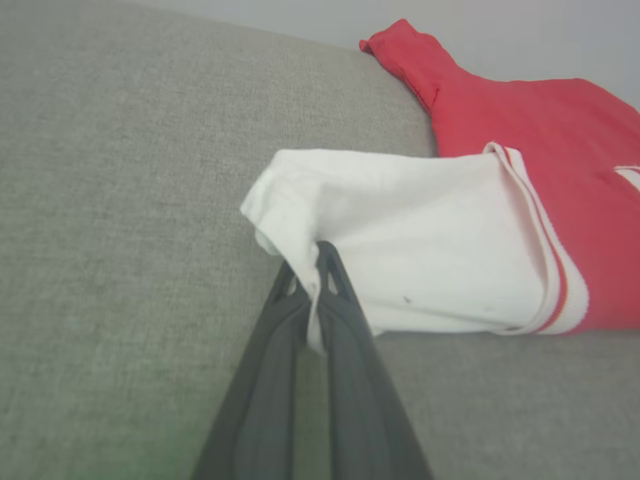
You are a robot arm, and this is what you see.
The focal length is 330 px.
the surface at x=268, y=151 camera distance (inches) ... 7
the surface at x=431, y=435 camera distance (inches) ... 4
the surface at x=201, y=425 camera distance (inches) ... 4
